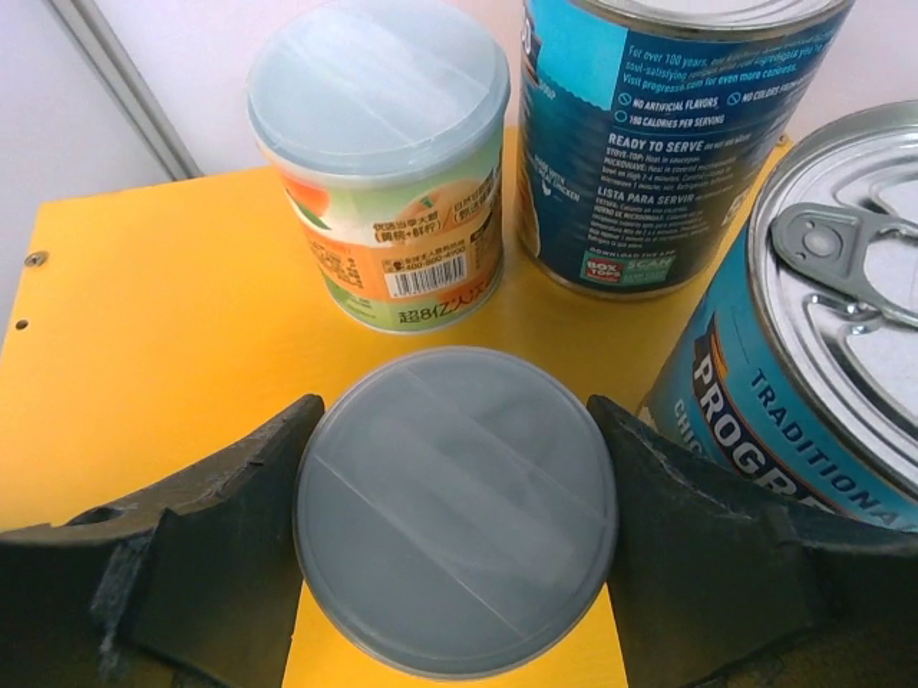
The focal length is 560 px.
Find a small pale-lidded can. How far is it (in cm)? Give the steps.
Location: (377, 99)
Opposite edges: (274, 166), (499, 166)
Size in the image = 499 − 274 = 225 px
Physical size ≈ 6.5 cm
Distance from the camera = focal length × physical size ÷ size in the image = 560 × 6.5 ÷ 225 = 16.2 cm
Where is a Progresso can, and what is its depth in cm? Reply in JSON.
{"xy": [661, 101], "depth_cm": 13.8}
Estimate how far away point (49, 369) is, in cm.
21.6
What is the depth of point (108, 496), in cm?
19.1
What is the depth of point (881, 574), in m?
0.05
